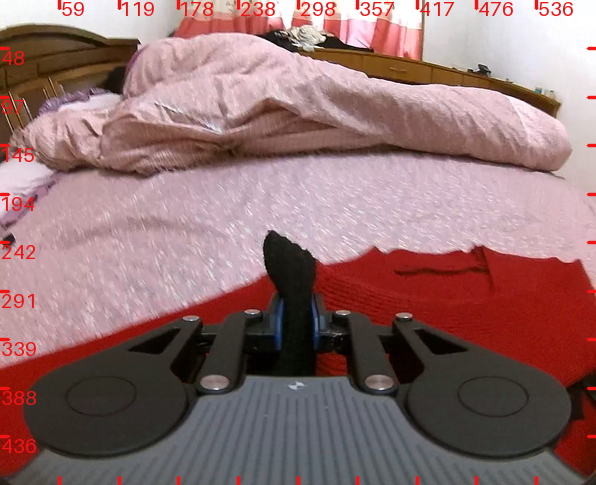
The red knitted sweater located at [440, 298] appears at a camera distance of 23.7 cm.
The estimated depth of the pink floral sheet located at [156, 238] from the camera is 32.6 cm.
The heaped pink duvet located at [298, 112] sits 50.4 cm from the camera.
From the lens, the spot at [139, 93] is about 87.3 cm away.
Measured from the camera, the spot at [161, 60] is 86.2 cm away.
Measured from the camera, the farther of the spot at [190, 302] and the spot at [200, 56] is the spot at [200, 56].
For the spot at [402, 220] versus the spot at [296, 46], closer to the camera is the spot at [402, 220].
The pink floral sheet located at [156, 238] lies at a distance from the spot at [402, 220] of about 33.1 cm.
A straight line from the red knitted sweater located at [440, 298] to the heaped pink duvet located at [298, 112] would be 42.2 cm long.
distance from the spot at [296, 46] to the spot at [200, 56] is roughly 134.2 cm
